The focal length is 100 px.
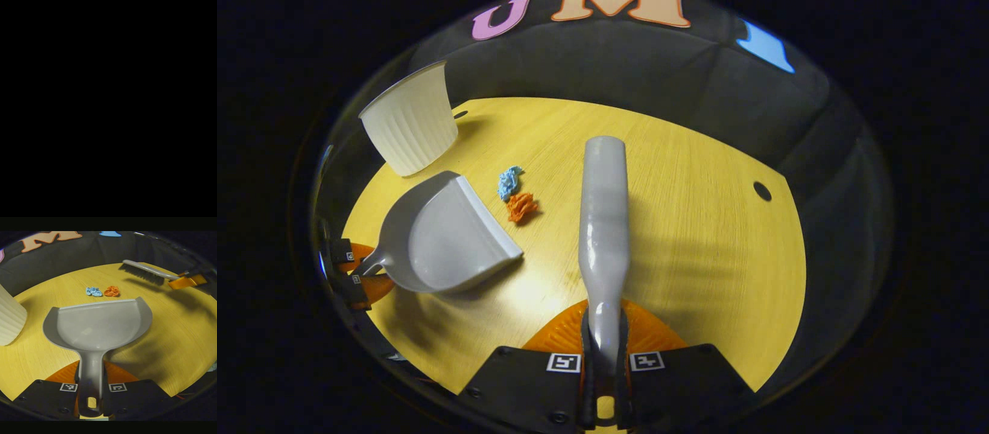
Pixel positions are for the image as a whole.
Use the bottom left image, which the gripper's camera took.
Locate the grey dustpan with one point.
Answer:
(96, 323)

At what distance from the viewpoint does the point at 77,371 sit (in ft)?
0.319

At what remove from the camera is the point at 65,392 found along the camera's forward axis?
0.053 m

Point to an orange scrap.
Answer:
(111,291)

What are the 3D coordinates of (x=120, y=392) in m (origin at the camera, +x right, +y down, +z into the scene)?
(0.012, 0.059, 0.059)

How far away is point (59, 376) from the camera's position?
81mm

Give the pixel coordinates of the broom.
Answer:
(143, 272)

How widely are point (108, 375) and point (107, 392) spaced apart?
0.115 ft

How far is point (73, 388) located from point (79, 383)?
0.026 metres

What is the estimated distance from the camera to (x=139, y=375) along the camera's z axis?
137 mm

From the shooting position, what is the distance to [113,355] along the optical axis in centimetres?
16.1

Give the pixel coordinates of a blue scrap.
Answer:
(93, 291)

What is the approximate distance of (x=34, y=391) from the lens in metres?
0.043

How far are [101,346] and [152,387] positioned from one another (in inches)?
4.48

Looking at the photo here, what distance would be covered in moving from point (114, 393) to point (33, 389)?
0.066 meters

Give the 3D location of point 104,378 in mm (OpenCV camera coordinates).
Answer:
(-3, 64, 90)

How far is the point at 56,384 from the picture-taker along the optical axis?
62 millimetres

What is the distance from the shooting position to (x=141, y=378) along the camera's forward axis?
13.3 centimetres
